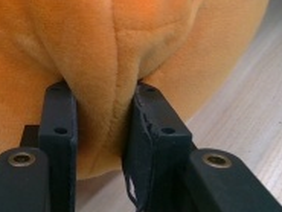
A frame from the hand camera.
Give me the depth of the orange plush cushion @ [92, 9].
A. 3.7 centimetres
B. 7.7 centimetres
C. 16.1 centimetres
B. 7.7 centimetres

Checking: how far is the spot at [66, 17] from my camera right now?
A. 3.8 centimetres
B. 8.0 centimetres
B. 8.0 centimetres

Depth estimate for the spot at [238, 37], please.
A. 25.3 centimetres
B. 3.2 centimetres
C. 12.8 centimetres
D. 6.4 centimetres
C. 12.8 centimetres

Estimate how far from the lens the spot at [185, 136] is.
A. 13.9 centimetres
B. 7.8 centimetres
B. 7.8 centimetres

